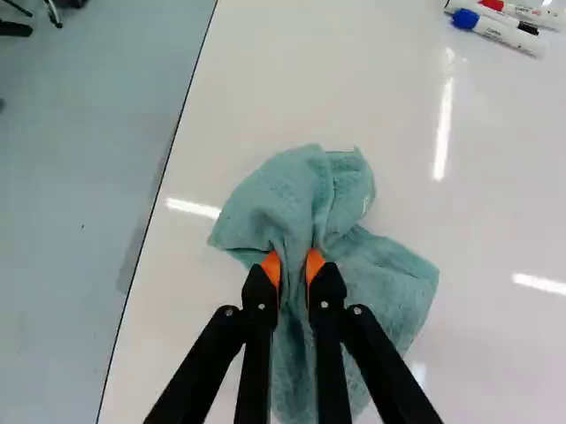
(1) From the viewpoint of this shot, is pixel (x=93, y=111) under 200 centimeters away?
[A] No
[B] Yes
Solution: [B]
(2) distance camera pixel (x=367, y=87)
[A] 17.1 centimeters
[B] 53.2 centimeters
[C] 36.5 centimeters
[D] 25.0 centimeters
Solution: [D]
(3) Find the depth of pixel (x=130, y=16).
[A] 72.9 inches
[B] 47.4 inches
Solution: [B]
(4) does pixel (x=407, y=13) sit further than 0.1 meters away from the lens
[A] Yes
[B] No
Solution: [A]
